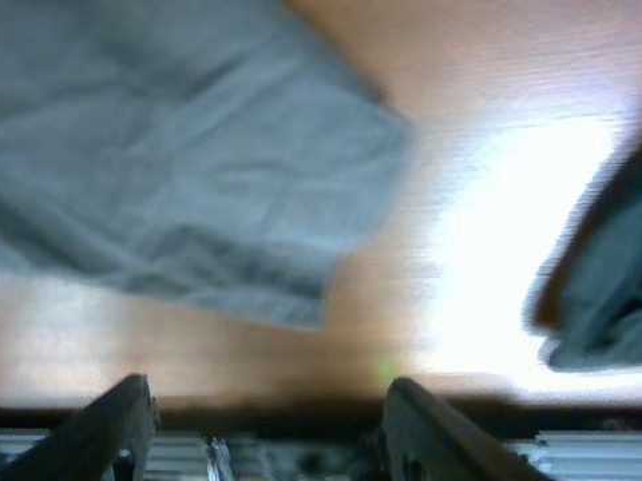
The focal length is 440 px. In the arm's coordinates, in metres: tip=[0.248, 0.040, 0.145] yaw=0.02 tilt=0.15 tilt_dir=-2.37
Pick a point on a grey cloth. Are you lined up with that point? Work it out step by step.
Grey cloth: at (139, 146)
Going straight down, the gripper lands at: (301, 154)
Offset right in the image ≈ -0.091 m
Offset up in the image ≈ 0.001 m
Image right, in the arm's axes = (cos(yaw), sin(yaw)) = (cos(0.02), sin(0.02)) = (1.000, 0.020)
Image up, in the arm's axes = (-sin(yaw), cos(yaw)) = (-0.020, 1.000)
Move = offset right × image right + offset up × image up = -0.091 × (1.000, 0.020) + 0.001 × (-0.020, 1.000) = (-0.091, -0.001) m
Target = tip + move = (0.248, 0.040) + (-0.091, -0.001) = (0.157, 0.039) m
Distance to move = √((-0.091)² + (-0.001)²) = 0.091 m
Lined up (within 0.02 m)? 0.091 ≥ 0.02, so no
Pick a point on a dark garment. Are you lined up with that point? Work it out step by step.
Dark garment: at (629, 298)
Going straight down, the gripper lands at: (301, 154)
Offset right in the image ≈ 0.183 m
Offset up in the image ≈ -0.069 m
Image right, in the arm's axes = (cos(yaw), sin(yaw)) = (cos(0.02), sin(0.02)) = (1.000, 0.020)
Image up, in the arm's axes = (-sin(yaw), cos(yaw)) = (-0.020, 1.000)
Move = offset right × image right + offset up × image up = 0.183 × (1.000, 0.020) + (-0.069) × (-0.020, 1.000) = (0.184, -0.065) m
Target = tip + move = (0.248, 0.040) + (0.184, -0.065) = (0.432, -0.025) m
Distance to move = √(0.184² + (-0.065)²) = 0.195 m
Lined up (within 0.02 m)? 0.195 ≥ 0.02, so no
